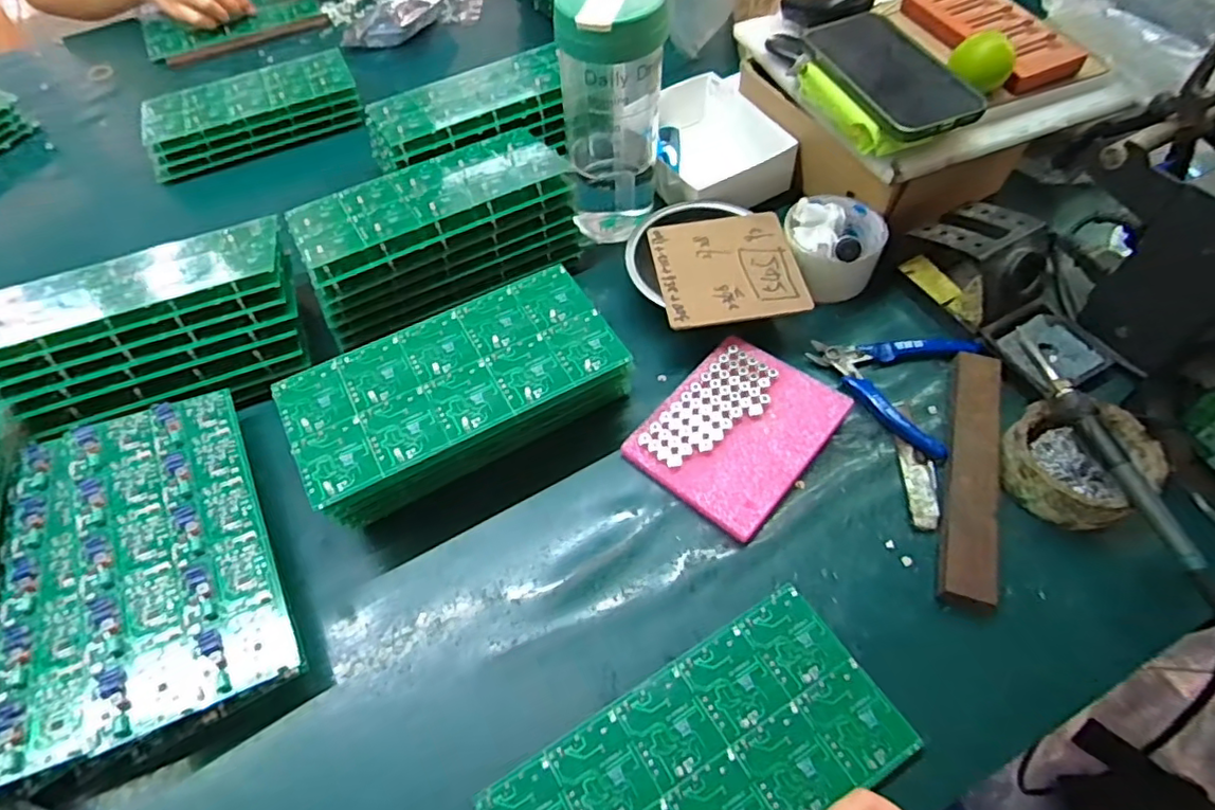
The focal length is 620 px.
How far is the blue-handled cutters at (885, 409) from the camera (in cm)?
47.9
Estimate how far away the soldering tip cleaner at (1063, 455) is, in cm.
40.9
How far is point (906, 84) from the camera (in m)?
0.48
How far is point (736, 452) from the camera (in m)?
0.45
